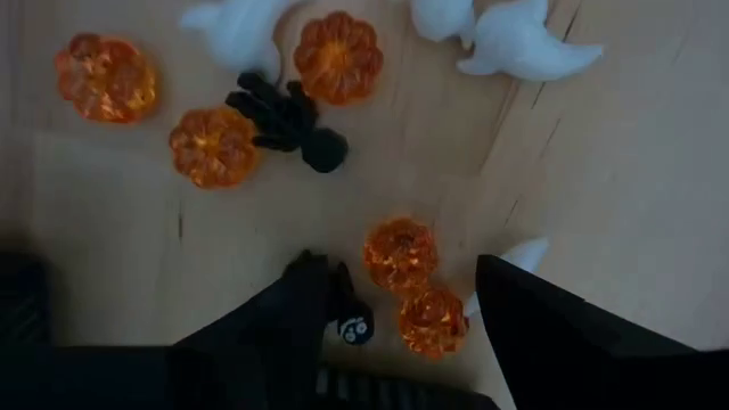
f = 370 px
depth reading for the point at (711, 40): 103 millimetres
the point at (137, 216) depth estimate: 117 millimetres
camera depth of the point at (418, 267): 119 millimetres
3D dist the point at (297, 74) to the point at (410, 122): 34 millimetres
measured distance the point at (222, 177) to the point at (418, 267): 65 millimetres
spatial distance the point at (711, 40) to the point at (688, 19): 9 millimetres
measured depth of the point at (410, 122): 109 millimetres
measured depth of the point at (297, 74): 99 millimetres
